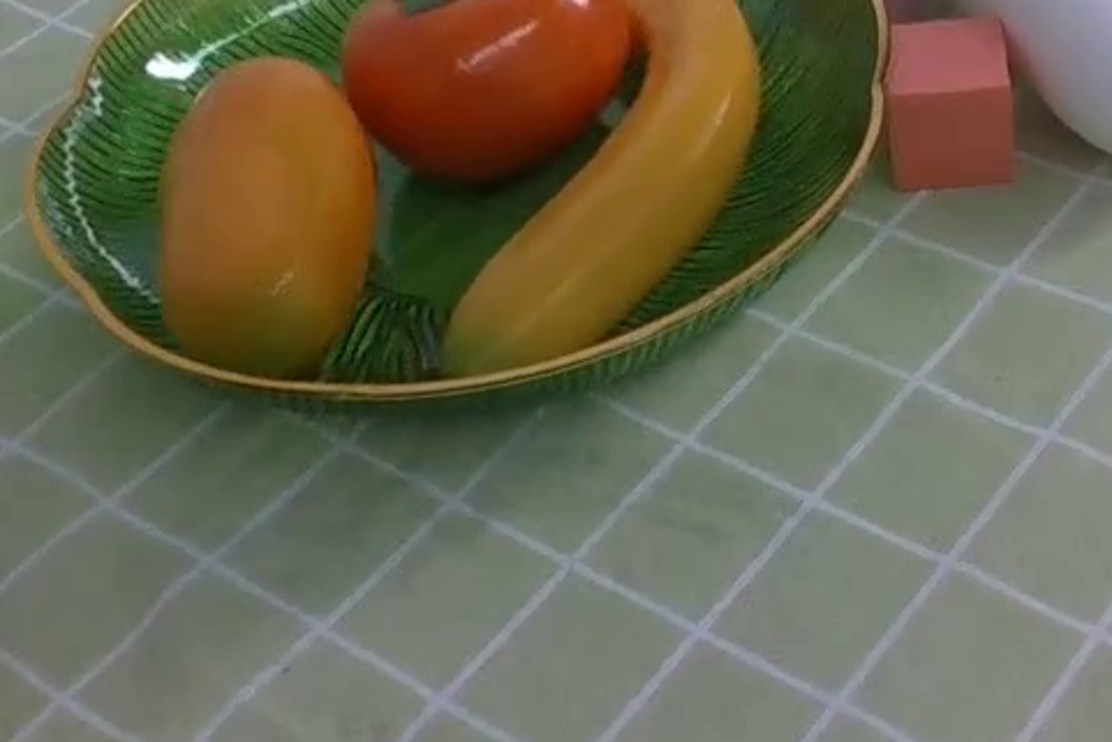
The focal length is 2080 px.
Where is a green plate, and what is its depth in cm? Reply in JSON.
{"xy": [260, 1], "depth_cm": 65.1}
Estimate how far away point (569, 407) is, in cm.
54.2
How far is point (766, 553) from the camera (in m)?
0.503
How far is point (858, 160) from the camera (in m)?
0.554
